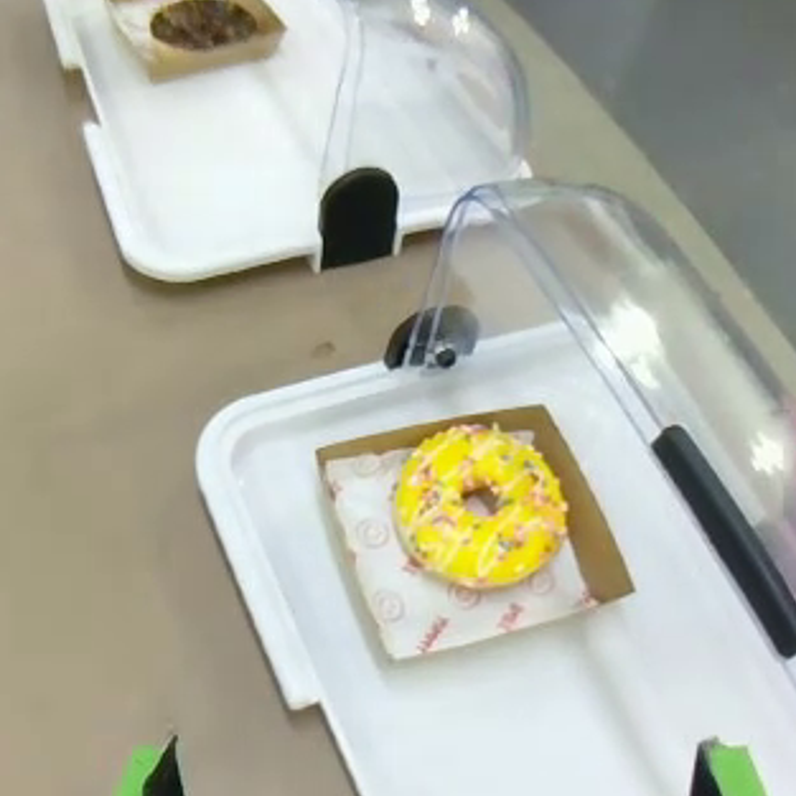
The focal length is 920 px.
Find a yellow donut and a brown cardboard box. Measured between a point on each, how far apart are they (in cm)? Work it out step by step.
Yellow donut: pixel (481, 553), depth ≈ 48.1 cm
Brown cardboard box: pixel (606, 578), depth ≈ 49.2 cm
Offset across the image ≈ 7.1 cm
Depth offset = 49.2 − 48.1 = 1.1 cm
Straight-line distance = √(offset across the image² + depth offset²) = √(7.1² + 1.1²) = 7.2 cm
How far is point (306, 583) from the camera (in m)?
0.485
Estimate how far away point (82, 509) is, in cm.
49.4
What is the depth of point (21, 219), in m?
0.596
